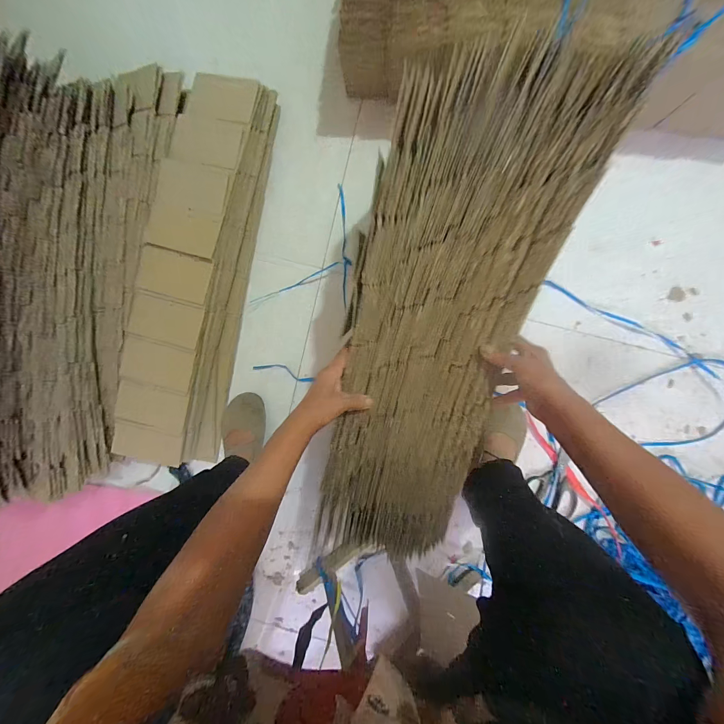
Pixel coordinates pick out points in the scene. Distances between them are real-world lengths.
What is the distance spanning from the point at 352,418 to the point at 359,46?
575 mm

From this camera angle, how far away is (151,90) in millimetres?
557

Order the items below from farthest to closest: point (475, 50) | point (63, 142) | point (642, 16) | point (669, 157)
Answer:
point (669, 157) → point (63, 142) → point (642, 16) → point (475, 50)

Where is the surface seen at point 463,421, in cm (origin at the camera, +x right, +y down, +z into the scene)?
(14.7, 8.7, 44.5)

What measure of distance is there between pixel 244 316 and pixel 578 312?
668mm

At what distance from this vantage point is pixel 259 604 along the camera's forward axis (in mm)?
686

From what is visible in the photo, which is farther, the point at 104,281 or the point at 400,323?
the point at 104,281

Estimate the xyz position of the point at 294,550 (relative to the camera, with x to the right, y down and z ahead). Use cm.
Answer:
(-15.1, 42.0, 68.3)

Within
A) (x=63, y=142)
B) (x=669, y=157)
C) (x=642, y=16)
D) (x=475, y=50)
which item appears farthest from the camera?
(x=669, y=157)

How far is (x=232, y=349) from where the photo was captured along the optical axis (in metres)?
0.65

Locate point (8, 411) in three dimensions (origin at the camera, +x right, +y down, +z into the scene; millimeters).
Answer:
(-581, 82, 503)

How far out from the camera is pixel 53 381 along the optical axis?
1.741ft

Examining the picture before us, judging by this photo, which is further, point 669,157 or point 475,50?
point 669,157

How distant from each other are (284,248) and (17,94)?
1.406ft

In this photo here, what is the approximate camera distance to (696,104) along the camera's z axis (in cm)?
51.3

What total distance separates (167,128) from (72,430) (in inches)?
23.02

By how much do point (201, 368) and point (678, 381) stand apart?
934 mm

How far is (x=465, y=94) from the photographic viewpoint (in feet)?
1.20

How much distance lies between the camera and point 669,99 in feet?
1.72

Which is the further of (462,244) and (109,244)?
(109,244)

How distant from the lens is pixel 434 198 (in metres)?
0.39

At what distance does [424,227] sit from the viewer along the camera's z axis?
1.307 ft

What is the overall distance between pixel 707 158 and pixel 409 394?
0.71 metres
